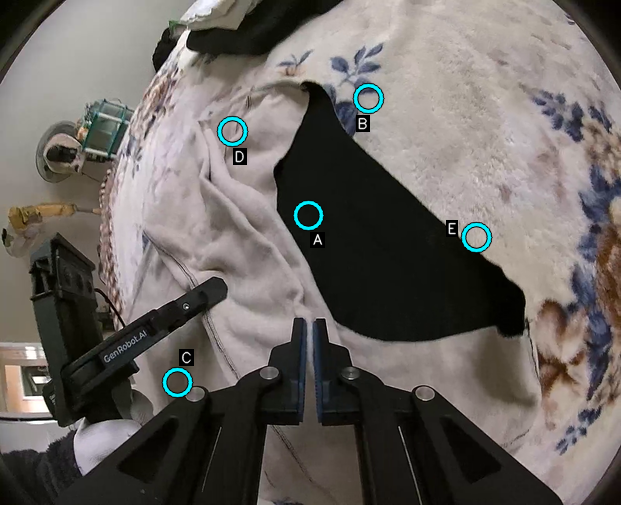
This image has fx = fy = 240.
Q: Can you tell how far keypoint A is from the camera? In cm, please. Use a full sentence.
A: Relative to the camera, keypoint A sits at a depth of 18.0 centimetres.
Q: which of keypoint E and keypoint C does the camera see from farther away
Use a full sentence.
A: From the camera's viewpoint, the farther of keypoint E and keypoint C is keypoint C.
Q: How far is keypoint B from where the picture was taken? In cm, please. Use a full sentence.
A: Keypoint B appears at a camera distance of 15.4 centimetres.
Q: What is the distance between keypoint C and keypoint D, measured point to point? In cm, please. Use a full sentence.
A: The vector from keypoint C to keypoint D has a length of 30.7 centimetres.
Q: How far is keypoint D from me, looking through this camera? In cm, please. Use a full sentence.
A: The camera is separated from keypoint D by 22.5 centimetres.
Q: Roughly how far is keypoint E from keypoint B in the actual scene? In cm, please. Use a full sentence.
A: Between keypoint E and keypoint B, the distance is 13.2 centimetres.
